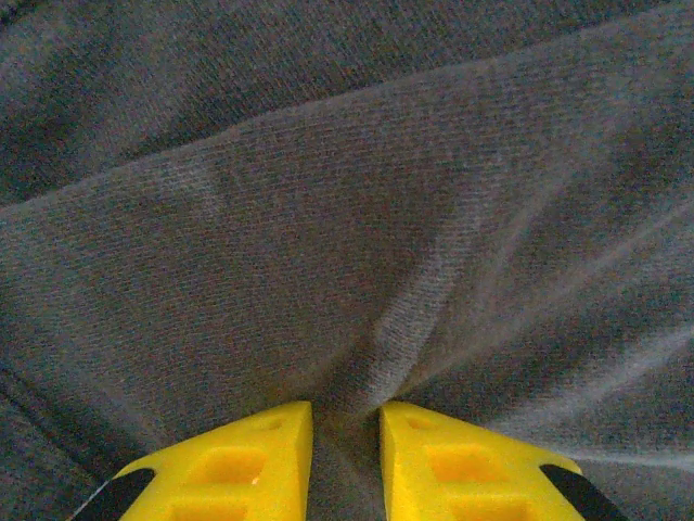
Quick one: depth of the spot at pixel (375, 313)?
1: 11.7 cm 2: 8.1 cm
2: 8.1 cm
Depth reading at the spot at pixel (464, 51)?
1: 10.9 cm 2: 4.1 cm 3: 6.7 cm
3: 6.7 cm
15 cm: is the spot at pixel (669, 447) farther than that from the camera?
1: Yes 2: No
2: No
